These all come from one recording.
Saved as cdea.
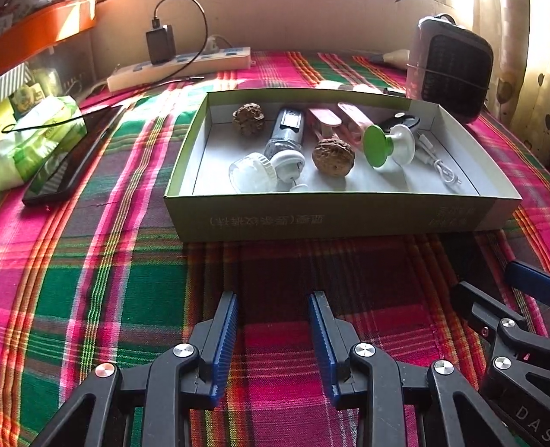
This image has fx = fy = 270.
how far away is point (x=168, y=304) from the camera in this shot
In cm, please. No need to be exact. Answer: That's 13cm.
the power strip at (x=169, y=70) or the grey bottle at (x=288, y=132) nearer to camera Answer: Going with the grey bottle.
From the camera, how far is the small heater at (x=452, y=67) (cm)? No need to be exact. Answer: 22cm or so.
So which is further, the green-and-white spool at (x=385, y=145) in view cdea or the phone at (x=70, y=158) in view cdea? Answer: That's the phone.
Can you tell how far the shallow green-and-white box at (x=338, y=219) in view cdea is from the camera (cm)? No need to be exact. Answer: It's roughly 14cm from the lens.
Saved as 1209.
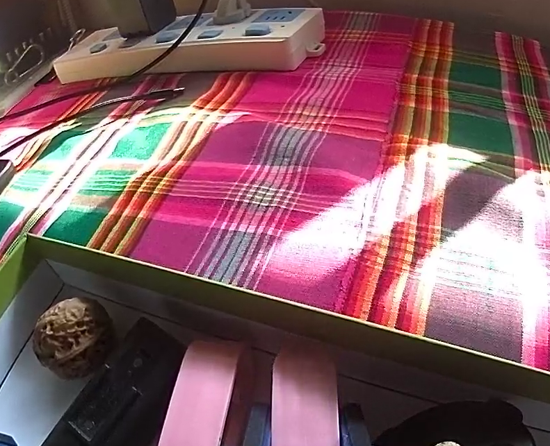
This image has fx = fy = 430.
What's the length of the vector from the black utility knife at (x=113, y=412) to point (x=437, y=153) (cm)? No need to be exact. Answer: My estimate is 18cm.
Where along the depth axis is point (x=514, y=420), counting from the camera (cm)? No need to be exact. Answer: It's roughly 9cm from the lens.
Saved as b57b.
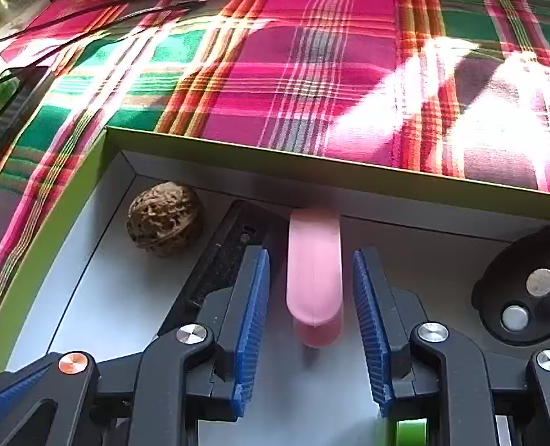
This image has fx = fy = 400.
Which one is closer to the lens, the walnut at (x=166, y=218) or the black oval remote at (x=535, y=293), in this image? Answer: Should be the black oval remote.
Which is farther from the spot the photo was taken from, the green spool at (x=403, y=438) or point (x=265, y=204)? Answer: Point (x=265, y=204) is farther.
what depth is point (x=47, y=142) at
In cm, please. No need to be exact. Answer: It's about 22cm away.
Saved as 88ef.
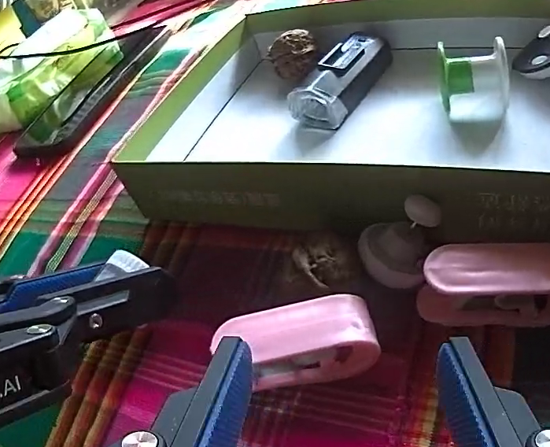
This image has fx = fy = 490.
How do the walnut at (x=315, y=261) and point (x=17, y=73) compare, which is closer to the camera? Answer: The walnut at (x=315, y=261) sits closer.
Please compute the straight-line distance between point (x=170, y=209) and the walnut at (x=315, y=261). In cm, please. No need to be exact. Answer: Roughly 9cm.
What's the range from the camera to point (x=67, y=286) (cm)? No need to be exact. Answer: Its depth is about 18cm.
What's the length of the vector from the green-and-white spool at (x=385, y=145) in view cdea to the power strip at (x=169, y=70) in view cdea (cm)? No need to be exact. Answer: Estimated: 36cm.
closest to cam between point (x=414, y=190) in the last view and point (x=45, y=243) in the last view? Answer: The closer one is point (x=414, y=190) in the last view.
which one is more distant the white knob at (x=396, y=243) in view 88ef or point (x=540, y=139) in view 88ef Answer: My answer is point (x=540, y=139) in view 88ef.
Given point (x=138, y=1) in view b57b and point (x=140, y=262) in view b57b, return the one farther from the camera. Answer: Point (x=138, y=1) in view b57b is deeper.
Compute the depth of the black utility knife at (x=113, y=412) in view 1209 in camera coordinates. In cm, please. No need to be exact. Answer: Roughly 11cm from the viewpoint.
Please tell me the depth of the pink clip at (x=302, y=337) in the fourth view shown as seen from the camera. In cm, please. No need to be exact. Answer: The pink clip at (x=302, y=337) in the fourth view shown sits about 13cm away.
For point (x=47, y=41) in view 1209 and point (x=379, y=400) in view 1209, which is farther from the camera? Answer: My answer is point (x=47, y=41) in view 1209.
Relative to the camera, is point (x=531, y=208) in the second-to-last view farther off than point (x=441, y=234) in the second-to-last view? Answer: no
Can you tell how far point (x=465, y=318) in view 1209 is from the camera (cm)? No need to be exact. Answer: It's 14cm away.
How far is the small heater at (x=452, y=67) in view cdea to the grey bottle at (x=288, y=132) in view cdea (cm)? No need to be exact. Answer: 24cm
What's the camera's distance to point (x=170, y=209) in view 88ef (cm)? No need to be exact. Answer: Close to 21cm.
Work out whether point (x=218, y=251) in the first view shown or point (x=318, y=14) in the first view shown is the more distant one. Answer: Point (x=318, y=14) in the first view shown is deeper.
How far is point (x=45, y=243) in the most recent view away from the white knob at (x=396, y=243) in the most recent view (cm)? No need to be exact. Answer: That's roughly 20cm.
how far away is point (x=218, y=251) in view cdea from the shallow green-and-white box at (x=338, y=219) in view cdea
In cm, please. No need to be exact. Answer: They're about 7cm apart.
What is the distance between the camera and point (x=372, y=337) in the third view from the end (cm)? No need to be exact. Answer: The depth is 11cm.
